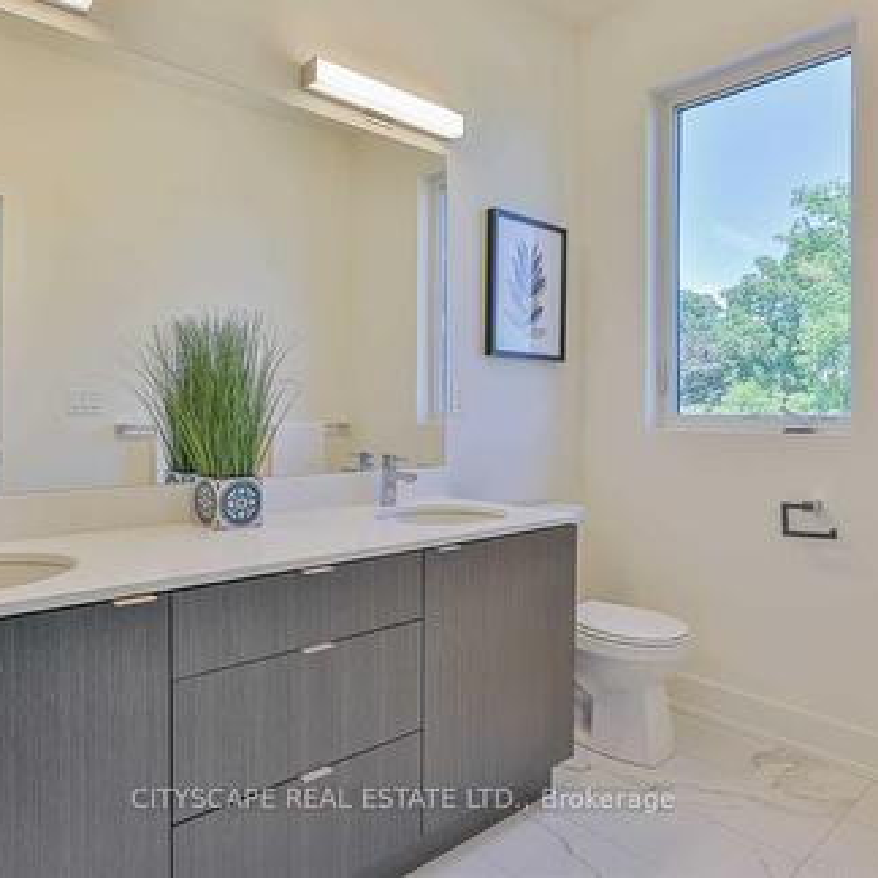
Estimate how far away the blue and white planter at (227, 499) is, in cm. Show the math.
Endpoints: (192, 502), (264, 502)
Actual size ≈ 18.5 cm
Size in the image = 264 - 192 = 72 px
Focal length ≈ 690 px
Distance from the camera = focal length * actual size / size in the image = 690 * 18.5 / 72 = 177.3 cm
